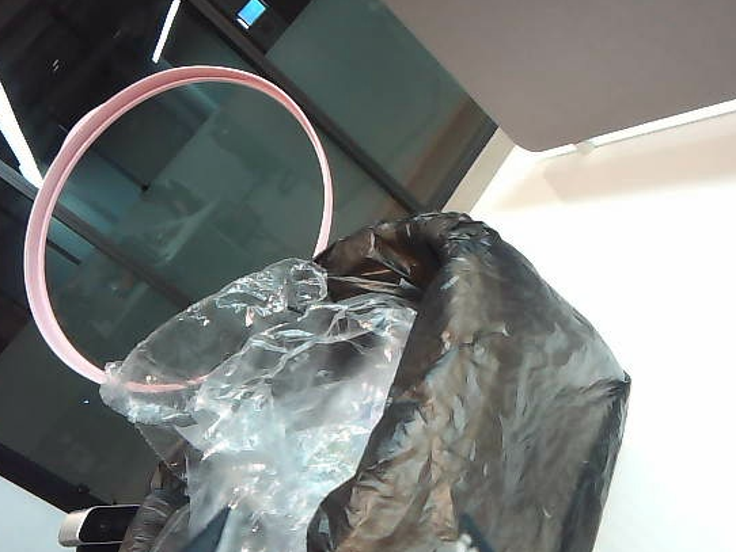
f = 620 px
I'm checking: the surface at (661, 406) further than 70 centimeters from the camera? Nope.
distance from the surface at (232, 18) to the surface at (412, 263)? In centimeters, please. 302.7 centimeters.
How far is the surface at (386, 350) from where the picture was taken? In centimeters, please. 29.6 centimeters.
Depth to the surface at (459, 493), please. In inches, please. 6.9 inches.
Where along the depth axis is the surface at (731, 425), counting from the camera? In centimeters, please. 39.2 centimeters.
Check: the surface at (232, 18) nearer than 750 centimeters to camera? Yep.
